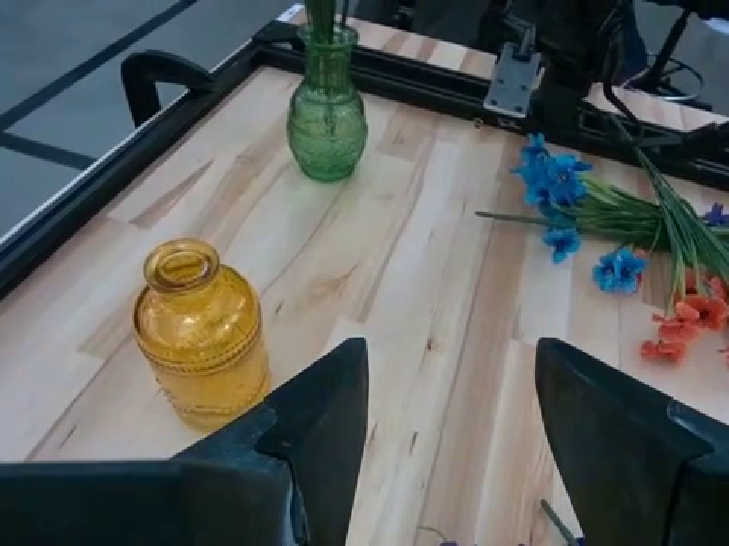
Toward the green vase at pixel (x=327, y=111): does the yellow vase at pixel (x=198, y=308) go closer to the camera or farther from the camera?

farther

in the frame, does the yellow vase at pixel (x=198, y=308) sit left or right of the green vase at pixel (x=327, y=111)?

left

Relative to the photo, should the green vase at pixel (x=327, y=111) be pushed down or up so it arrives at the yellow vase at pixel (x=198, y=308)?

down

